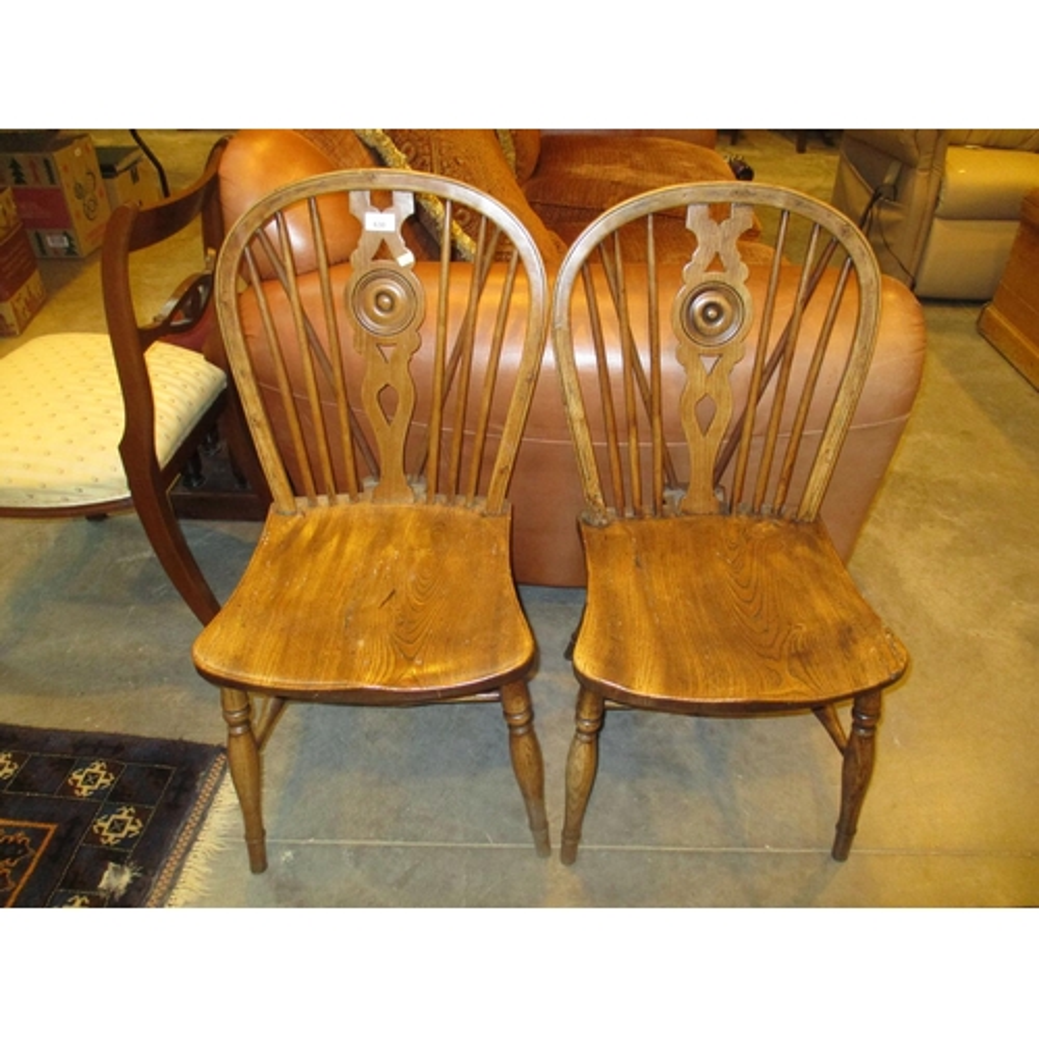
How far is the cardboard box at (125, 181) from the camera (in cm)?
351.6
